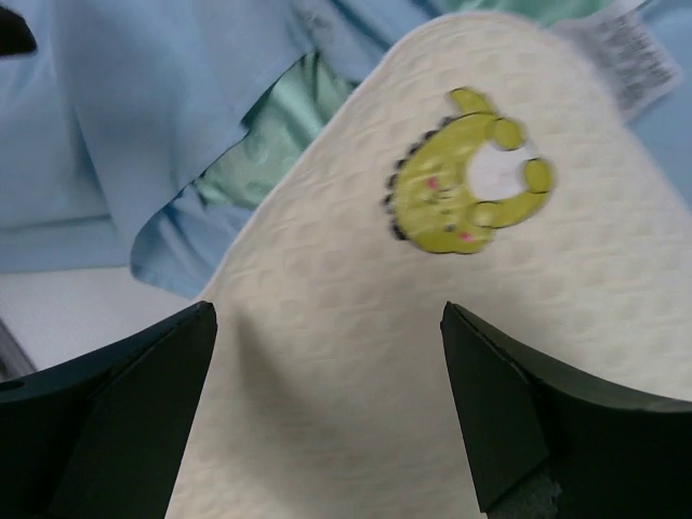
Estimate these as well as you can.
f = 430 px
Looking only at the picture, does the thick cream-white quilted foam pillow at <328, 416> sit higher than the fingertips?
No
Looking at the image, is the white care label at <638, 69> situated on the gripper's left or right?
Right
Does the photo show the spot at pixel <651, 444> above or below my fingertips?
Below
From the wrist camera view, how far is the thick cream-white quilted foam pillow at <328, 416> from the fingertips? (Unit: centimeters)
5.3 cm
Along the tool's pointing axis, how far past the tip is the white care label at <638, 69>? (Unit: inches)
5.7 in
